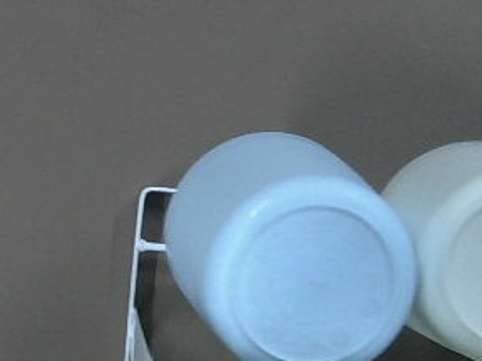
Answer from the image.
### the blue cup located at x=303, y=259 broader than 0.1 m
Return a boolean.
False

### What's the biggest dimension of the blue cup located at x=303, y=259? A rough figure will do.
Maybe 0.09 m.

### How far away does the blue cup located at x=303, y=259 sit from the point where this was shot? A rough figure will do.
Somewhere near 0.24 m.

